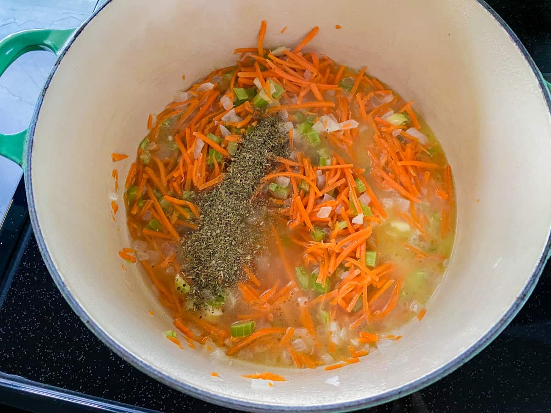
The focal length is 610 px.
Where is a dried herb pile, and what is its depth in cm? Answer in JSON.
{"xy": [232, 215], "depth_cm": 35.9}
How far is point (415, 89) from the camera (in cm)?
39.2
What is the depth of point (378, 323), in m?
0.359
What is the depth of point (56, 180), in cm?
31.7
